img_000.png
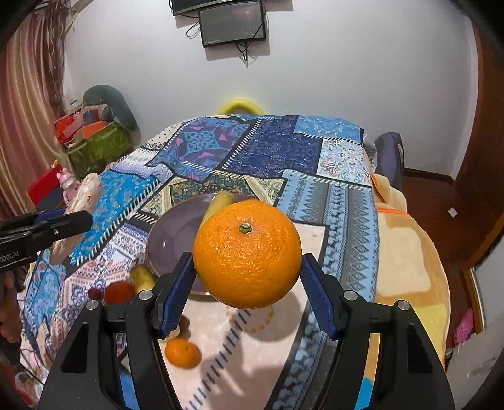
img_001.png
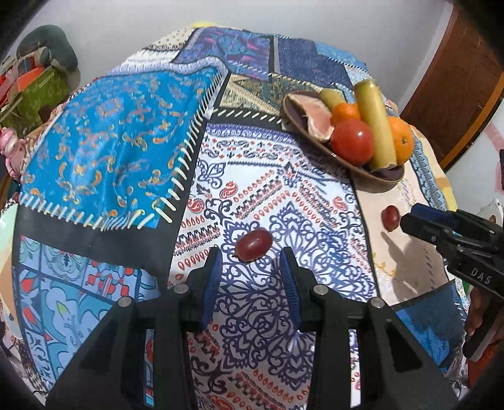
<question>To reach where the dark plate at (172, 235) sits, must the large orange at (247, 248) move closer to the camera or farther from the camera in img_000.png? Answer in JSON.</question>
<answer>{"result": "farther"}</answer>
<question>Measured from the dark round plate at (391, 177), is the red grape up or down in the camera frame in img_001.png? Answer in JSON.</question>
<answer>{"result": "down"}</answer>
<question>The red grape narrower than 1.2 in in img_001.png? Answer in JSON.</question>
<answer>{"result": true}</answer>
